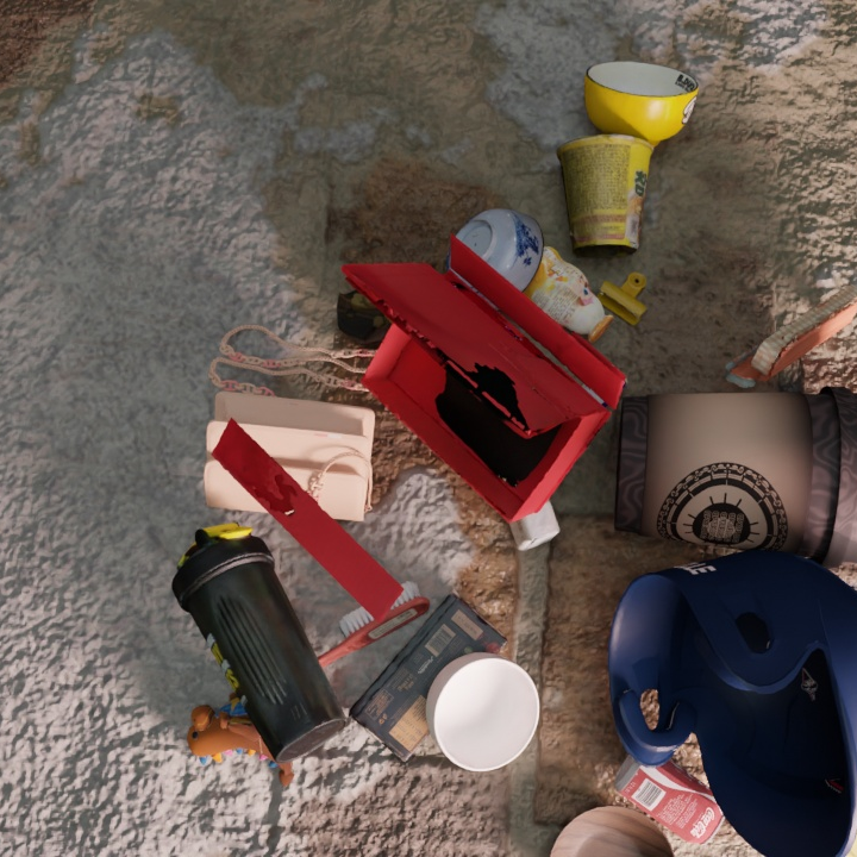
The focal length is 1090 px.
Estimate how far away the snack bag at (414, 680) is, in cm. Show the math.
Endpoints: (478, 615), (376, 736)
Real size ≈ 15.2 cm
Apparent size = sqrt((478 - 376)^2 + (736 - 615)^2) = 158 px
Distance from the camera = focal length * real size / apparent size = 1090 * 15.2 / 158 = 104.9 cm
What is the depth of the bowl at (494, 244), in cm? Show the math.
Endpoints: (467, 221), (533, 277)
Real size ≈ 8.7 cm
Apparent size = sqrt((533 - 467)^2 + (277 - 221)^2) = 87 px
Distance from the camera = focal length * real size / apparent size = 1090 * 8.7 / 87 = 109.0 cm
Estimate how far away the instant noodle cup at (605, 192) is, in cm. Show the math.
Endpoints: (604, 133), (604, 248)
Real size ≈ 11.7 cm
Apparent size = 248 - 133 = 115 px
Distance from the camera = focal length * real size / apparent size = 1090 * 11.7 / 115 = 110.9 cm
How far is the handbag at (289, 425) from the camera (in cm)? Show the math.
Endpoints: (261, 326), (261, 512)
Real size ≈ 18.5 cm
Apparent size = 512 - 326 = 186 px
Distance from the camera = focal length * real size / apparent size = 1090 * 18.5 / 186 = 108.4 cm
